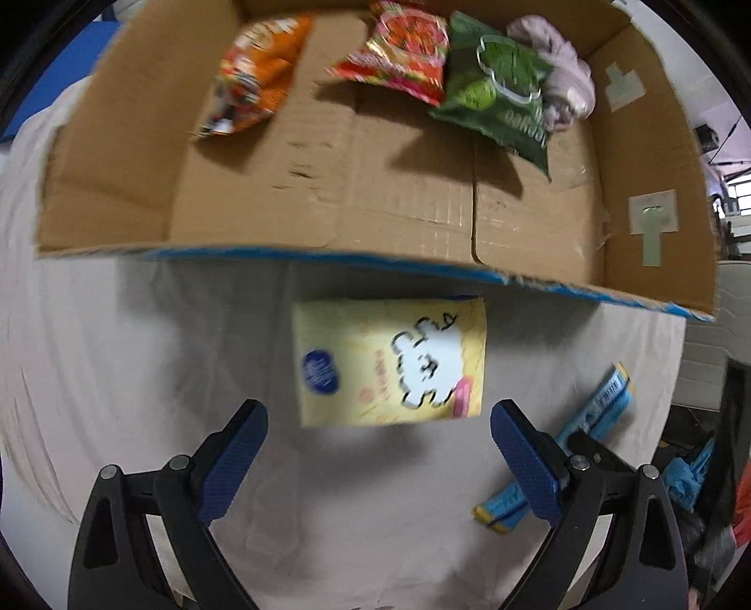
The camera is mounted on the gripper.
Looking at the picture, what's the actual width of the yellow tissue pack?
55 mm.
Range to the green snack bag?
106 mm.
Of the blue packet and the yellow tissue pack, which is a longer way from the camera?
The blue packet.
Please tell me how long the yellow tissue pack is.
84 mm.
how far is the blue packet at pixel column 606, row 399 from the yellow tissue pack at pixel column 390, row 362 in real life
180 mm.
